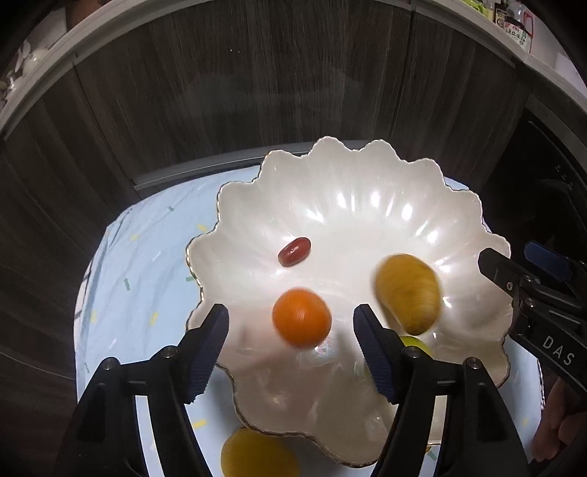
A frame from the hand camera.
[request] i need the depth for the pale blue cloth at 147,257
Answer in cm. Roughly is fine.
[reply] 23 cm
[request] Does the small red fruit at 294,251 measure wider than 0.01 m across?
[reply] yep
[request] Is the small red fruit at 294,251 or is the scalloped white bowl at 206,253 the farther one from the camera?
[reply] the small red fruit
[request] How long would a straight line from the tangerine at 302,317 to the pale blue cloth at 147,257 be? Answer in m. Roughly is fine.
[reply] 0.20 m
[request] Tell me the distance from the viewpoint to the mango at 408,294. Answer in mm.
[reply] 155 mm
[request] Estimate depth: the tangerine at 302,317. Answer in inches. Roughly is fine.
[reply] 6 in
